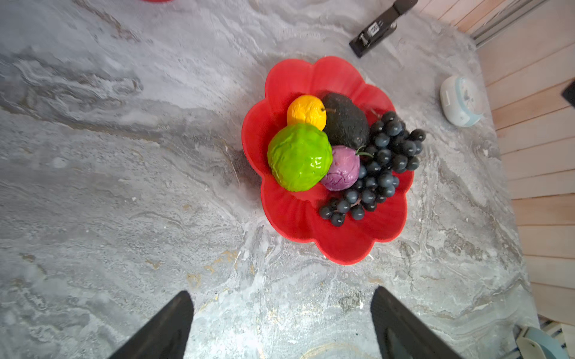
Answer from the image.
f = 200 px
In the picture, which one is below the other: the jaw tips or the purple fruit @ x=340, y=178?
the jaw tips
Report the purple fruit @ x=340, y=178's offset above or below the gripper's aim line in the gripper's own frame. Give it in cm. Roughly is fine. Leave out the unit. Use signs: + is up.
-2
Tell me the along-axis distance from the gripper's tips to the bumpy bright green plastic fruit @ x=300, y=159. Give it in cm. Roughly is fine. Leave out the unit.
15
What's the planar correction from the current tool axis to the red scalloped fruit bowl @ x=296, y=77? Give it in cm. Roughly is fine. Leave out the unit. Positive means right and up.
(2, 9)
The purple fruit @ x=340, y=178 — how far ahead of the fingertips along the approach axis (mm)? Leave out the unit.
170
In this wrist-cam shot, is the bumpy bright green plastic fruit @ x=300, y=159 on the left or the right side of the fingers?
right
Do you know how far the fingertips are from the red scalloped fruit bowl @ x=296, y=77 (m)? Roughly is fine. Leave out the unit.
0.25
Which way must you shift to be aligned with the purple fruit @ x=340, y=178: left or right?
right
